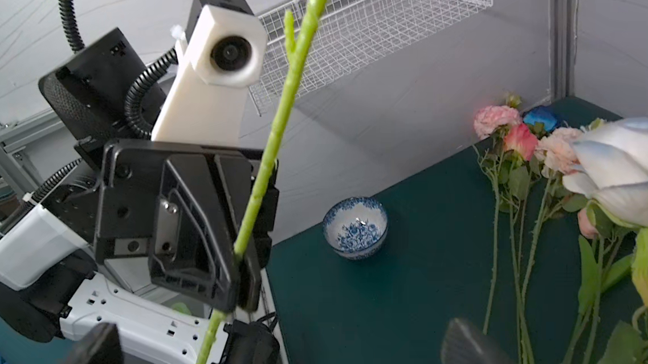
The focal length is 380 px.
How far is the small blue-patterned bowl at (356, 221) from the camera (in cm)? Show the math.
Real size ≈ 11.6 cm
Edges: (323, 228), (387, 228)
Apparent size = 387 - 323 = 64 px
Depth = focal length * real size / apparent size = 380 * 11.6 / 64 = 68.9 cm
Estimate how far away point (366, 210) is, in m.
0.734
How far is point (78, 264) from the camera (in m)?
0.461
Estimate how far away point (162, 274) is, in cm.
19.5
